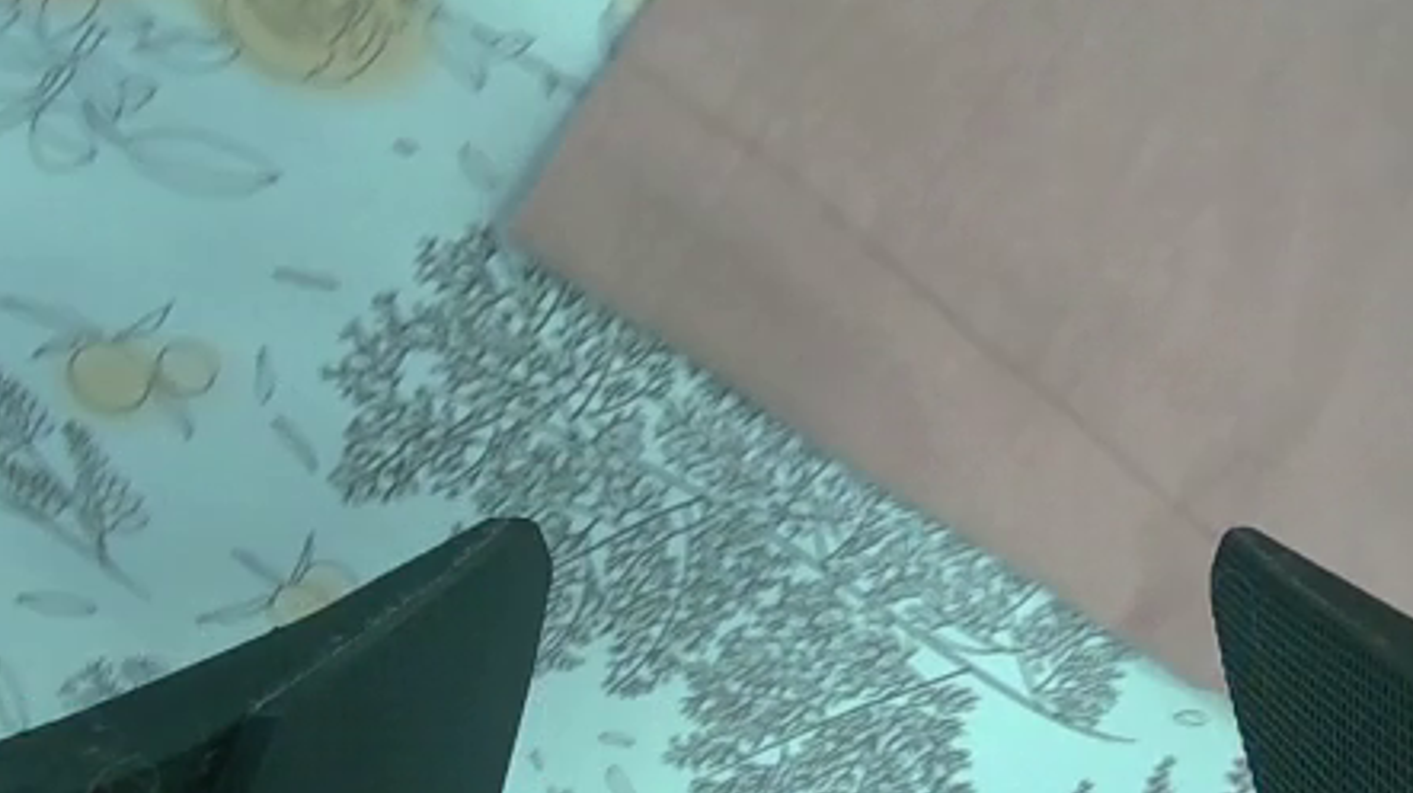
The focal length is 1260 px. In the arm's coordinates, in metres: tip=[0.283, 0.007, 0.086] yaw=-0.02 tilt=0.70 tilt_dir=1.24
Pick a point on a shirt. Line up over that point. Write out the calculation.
Shirt: pixel (1321, 107)
Going straight down, the gripper lands at: (770, 423)
Offset right in the image ≈ 0.100 m
Offset up in the image ≈ 0.054 m
Image right, in the arm's axes = (cos(yaw), sin(yaw)) = (cos(-0.02), sin(-0.02)) = (1.000, -0.020)
Image up, in the arm's axes = (-sin(yaw), cos(yaw)) = (0.020, 1.000)
Move = offset right · image right + offset up · image up = 0.100 · (1.000, -0.020) + 0.054 · (0.020, 1.000) = (0.101, 0.052) m
Goal = tip + move = (0.283, 0.007) + (0.101, 0.052) = (0.384, 0.059) m
Distance to move = √(0.101² + 0.052²) = 0.114 m
Lined up before moving (within 0.02 m)? 0.114 ≥ 0.02, so no
